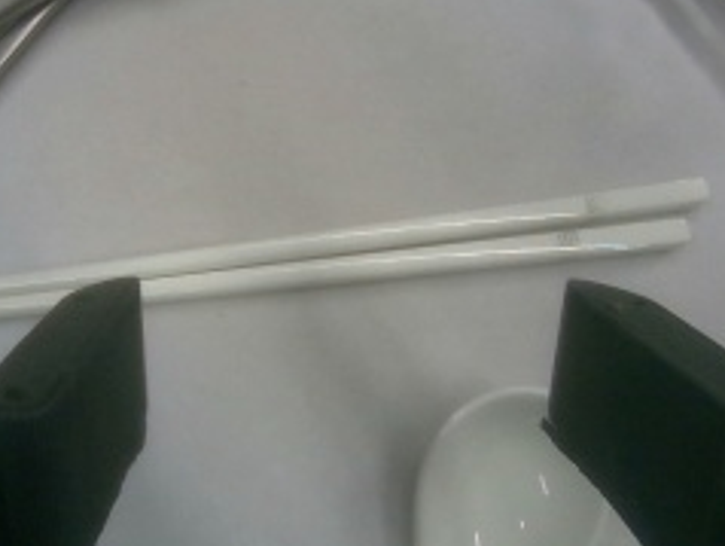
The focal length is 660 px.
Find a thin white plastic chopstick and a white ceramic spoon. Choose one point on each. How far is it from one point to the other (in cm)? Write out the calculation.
Thin white plastic chopstick: at (571, 245), depth ≈ 17.7 cm
White ceramic spoon: at (510, 510), depth ≈ 16.4 cm
Difference in the image plane ≈ 7.0 cm
Depth difference = 17.7 − 16.4 = 1.3 cm
Distance = √(difference in the image plane² + depth difference²) = √(7.0² + 1.3²) = 7.1 cm
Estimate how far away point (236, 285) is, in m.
0.174
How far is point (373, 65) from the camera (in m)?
0.187
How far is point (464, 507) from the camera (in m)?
0.164
